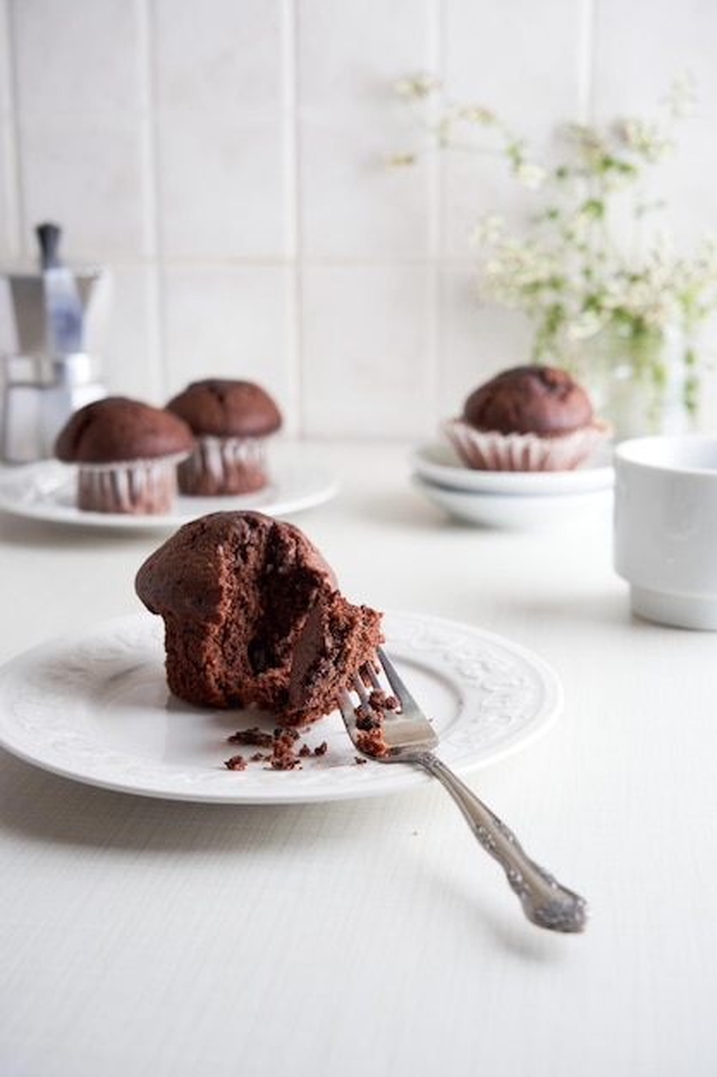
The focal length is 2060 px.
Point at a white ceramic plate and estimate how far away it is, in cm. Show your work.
Pixel: (511, 482)
Endpoints: (413, 468), (612, 479)
Span in the image = sqrt((612 - 413)^2 + (479 - 468)^2) = 199 px
Actual span ≈ 11.8 cm
Distance from the camera = focal length * actual span / span in the image = 2060 * 11.8 / 199 = 122.2 cm
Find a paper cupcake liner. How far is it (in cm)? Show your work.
Pixel: (523, 448)
Endpoints: (454, 448), (595, 448)
Span in the image = 595 - 454 = 141 px
Actual span ≈ 8.5 cm
Distance from the camera = focal length * actual span / span in the image = 2060 * 8.5 / 141 = 124.2 cm
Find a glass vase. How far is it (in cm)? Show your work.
Pixel: (640, 381)
Endpoints: (576, 346), (697, 410)
Span in the image = sqrt((697 - 576)^2 + (410 - 346)^2) = 137 px
Actual span ≈ 8.9 cm
Distance from the camera = focal length * actual span / span in the image = 2060 * 8.9 / 137 = 133.8 cm
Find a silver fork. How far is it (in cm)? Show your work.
Pixel: (415, 747)
Endpoints: (353, 682), (576, 929)
Span in the image = sqrt((576 - 353)^2 + (929 - 682)^2) = 333 px
Actual span ≈ 13.7 cm
Distance from the camera = focal length * actual span / span in the image = 2060 * 13.7 / 333 = 84.8 cm
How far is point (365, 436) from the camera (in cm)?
149.0
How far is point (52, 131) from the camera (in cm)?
146.3
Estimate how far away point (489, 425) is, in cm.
124.0
